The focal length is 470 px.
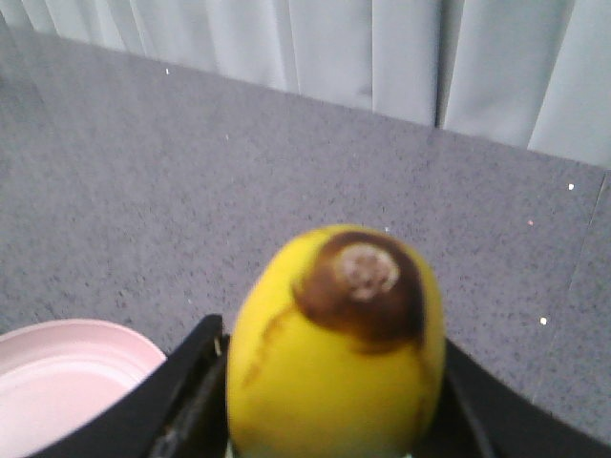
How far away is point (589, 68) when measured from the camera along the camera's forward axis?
45.0 cm

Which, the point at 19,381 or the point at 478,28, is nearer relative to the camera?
the point at 19,381

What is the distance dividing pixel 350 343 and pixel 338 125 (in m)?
0.543

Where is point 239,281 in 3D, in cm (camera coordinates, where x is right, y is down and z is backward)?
(-5.5, 5.5, -40.4)

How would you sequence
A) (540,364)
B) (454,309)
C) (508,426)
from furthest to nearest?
1. (454,309)
2. (540,364)
3. (508,426)

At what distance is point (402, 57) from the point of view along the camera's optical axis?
54.1 centimetres

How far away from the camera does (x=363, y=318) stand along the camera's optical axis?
0.229ft

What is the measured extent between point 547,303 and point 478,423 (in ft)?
1.147

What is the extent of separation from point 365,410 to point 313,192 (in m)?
0.426

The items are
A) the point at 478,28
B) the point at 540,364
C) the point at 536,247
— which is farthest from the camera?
the point at 478,28

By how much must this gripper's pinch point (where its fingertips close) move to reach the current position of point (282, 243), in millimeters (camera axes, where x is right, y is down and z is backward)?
(-22, -8, -321)

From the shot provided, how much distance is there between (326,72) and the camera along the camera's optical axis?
61.5 centimetres

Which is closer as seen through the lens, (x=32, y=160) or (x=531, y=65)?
(x=531, y=65)

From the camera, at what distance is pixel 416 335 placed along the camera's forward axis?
0.072 meters

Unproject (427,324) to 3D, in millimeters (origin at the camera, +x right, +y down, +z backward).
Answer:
(20, 17, -74)

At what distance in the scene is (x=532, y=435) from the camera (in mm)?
64

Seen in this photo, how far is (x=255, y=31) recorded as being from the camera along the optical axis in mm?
643

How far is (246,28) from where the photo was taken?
2.122 feet

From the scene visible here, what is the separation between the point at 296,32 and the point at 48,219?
0.366 meters

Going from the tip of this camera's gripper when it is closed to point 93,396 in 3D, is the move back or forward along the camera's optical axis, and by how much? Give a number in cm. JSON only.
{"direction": "forward", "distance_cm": 20.7}

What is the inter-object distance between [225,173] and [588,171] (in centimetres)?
38.7

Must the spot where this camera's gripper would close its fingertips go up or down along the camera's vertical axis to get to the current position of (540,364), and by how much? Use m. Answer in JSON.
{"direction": "down", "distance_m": 0.071}

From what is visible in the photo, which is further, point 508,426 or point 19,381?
point 19,381

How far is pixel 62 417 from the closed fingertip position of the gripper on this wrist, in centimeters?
27.5

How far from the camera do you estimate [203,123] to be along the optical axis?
61.6 cm

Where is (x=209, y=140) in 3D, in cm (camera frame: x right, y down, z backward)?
(-11.5, -9.6, -58.2)

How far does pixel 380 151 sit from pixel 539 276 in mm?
225
